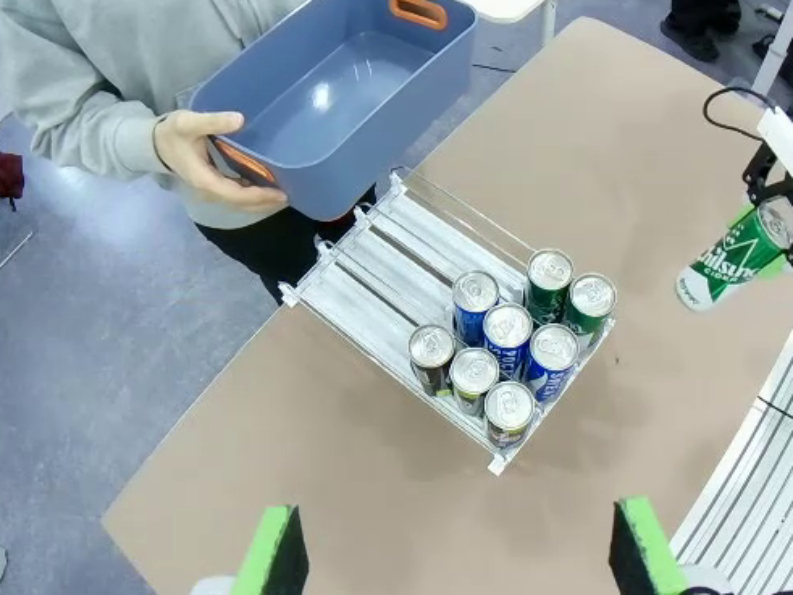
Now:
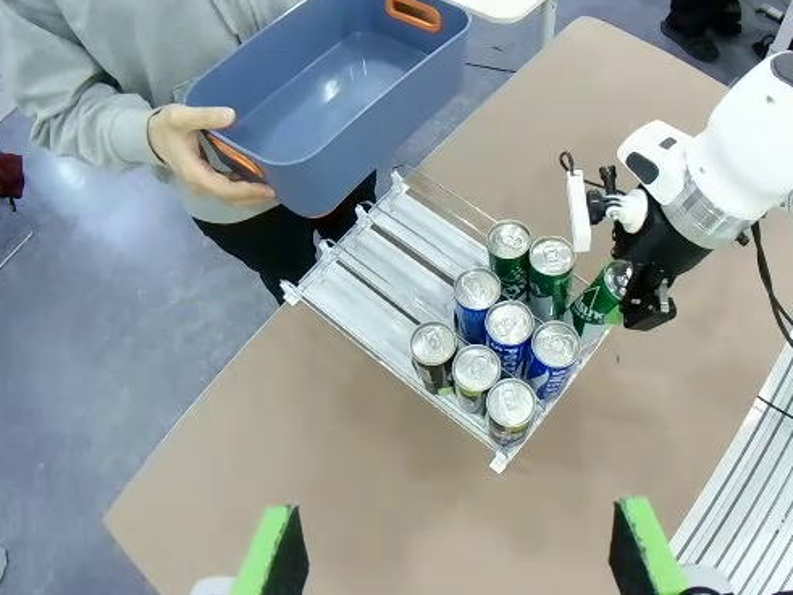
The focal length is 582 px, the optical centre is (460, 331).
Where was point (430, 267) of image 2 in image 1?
[428, 269]
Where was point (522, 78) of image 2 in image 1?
[522, 78]
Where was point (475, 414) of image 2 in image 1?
[473, 416]
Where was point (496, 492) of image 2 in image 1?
[495, 494]
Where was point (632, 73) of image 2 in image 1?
[631, 73]
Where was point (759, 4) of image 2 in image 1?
[759, 3]
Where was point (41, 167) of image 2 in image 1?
[40, 168]
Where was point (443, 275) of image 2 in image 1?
[441, 277]
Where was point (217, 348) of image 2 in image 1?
[216, 348]
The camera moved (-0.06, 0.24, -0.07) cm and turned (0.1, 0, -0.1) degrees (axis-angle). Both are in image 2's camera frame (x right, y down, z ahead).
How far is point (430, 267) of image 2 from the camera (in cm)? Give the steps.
Match in image 1: (428, 269)
Lens distortion: small
With the camera's turn undone = (428, 269) rotated by (-0.1, 0, 0.1) degrees = (428, 270)
Disparity in y = 270 - 267 = 3 px, too small to triangulate
Estimated depth: about 79.3 cm
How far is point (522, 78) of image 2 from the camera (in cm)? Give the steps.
Match in image 1: (522, 78)
Lens distortion: too large to triangulate
Estimated depth: about 92.6 cm
